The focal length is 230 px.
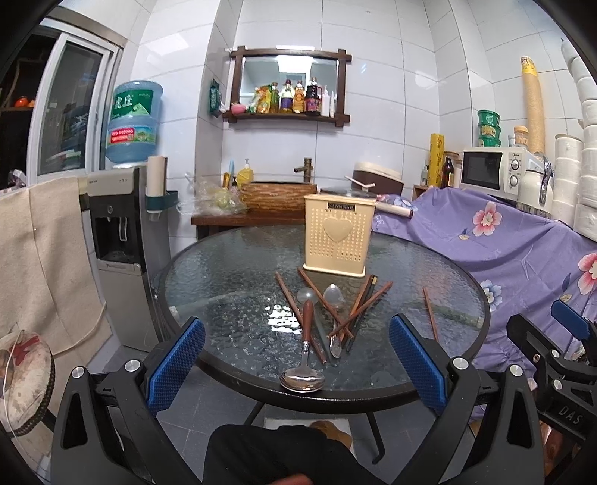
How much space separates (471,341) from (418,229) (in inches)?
28.53

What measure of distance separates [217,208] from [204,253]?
0.540 metres

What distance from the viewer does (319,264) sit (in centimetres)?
48.8

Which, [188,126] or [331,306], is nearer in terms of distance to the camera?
[331,306]

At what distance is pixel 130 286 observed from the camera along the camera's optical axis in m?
0.837

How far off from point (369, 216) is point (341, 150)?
1073mm

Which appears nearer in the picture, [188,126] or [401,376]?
[401,376]

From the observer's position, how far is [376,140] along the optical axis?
4.262ft

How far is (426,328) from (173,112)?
1273 mm

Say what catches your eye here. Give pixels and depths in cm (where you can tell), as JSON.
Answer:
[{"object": "basket sink", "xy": [278, 196], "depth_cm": 99.1}, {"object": "cream perforated utensil holder", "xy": [338, 235], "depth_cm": 45.4}, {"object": "round glass table", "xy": [223, 276]}, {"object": "water dispenser", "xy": [119, 238]}, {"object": "wooden-handled metal spoon", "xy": [304, 358], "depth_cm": 25.1}]

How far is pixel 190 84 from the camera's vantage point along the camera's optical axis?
0.810 m

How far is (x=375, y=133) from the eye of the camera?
4.208ft

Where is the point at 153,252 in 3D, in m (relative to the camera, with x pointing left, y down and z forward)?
(0.671, 0.004, 0.915)

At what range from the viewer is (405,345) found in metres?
0.090

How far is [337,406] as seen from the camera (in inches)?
7.41

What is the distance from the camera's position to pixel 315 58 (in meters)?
1.106

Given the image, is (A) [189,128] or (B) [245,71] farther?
(B) [245,71]

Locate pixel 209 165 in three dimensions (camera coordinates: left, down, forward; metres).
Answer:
(0.492, -0.478, 1.150)
